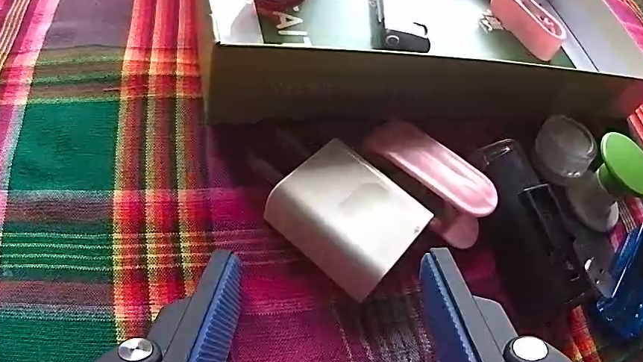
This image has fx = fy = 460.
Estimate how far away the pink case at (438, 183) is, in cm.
15.1
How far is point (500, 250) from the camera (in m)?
0.150
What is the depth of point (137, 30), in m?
0.175
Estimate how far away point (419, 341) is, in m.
0.128
